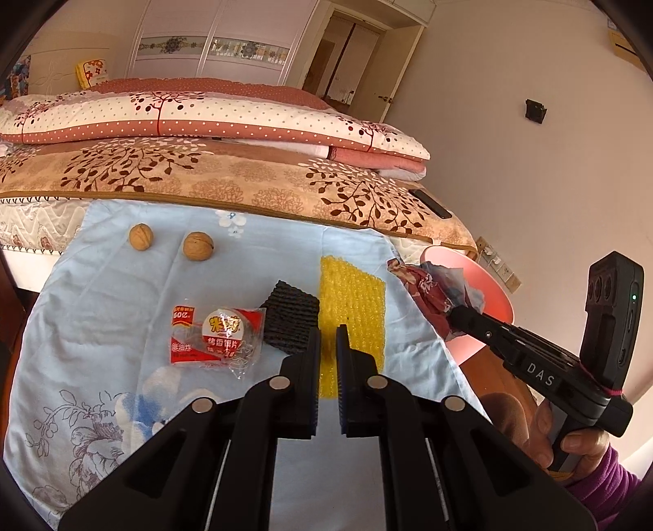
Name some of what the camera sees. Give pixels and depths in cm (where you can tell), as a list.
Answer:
- bed (244, 179): 46.6 cm
- blue cloth (122, 294): 20.3 cm
- red snack bag (216, 341): 19.3 cm
- yellow foam net (352, 302)
- pink bin (489, 297): 45.1 cm
- crumpled wrapper (429, 294): 18.9 cm

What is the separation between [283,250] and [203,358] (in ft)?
0.675

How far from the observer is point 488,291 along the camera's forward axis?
1.500 feet

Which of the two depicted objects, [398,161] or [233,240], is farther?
[398,161]

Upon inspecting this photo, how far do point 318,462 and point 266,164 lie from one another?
569 millimetres

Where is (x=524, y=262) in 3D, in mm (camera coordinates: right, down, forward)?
(1123, -43, 1111)

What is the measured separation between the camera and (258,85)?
1.298 metres

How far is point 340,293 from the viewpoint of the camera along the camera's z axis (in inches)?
5.46

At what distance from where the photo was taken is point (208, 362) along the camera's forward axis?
0.605ft

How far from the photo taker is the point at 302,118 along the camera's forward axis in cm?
58.9

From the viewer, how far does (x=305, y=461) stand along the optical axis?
15.7 cm

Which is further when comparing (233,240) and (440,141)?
(440,141)

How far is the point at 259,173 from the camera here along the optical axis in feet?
1.655

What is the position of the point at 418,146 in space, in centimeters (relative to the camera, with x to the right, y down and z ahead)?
(30.7, -41.3, 73.0)

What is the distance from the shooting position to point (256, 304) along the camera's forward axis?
10.58 inches

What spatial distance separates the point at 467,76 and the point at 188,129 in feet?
6.795

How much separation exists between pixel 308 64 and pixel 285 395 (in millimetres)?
3406

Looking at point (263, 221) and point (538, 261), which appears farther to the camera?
point (538, 261)
